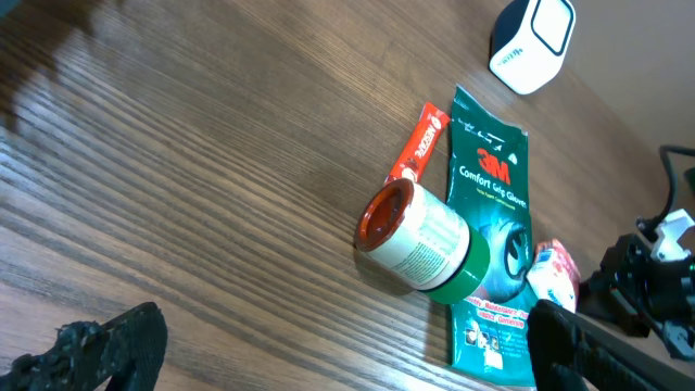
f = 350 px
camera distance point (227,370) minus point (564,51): -27.5 centimetres
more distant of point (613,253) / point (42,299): point (613,253)
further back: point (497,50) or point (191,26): point (497,50)
